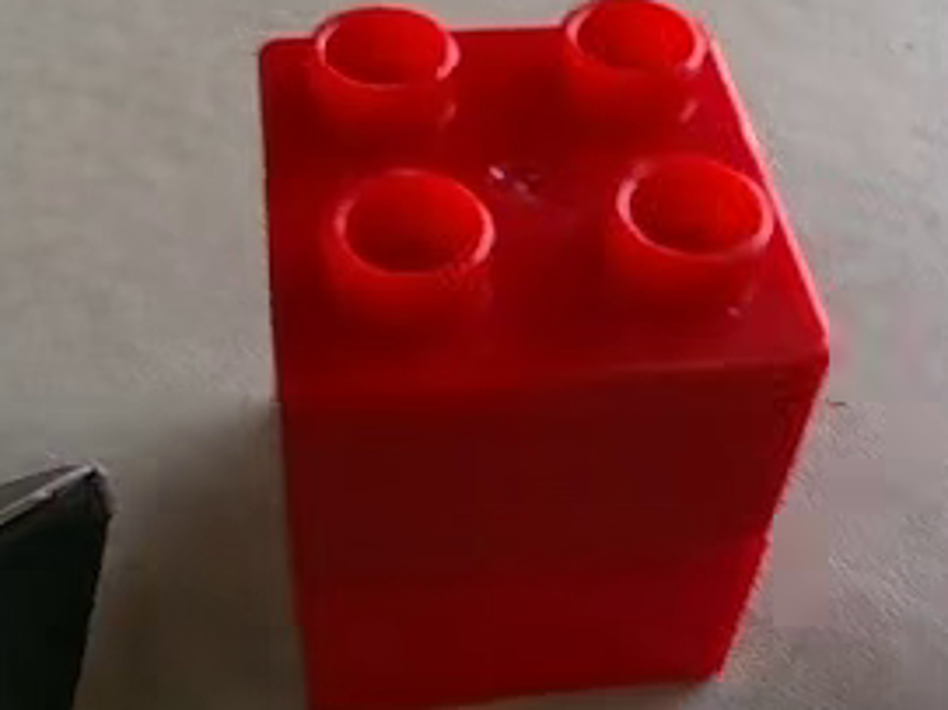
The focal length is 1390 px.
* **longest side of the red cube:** 1.9 inches
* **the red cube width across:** 1.3 inches
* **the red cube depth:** 3.1 inches
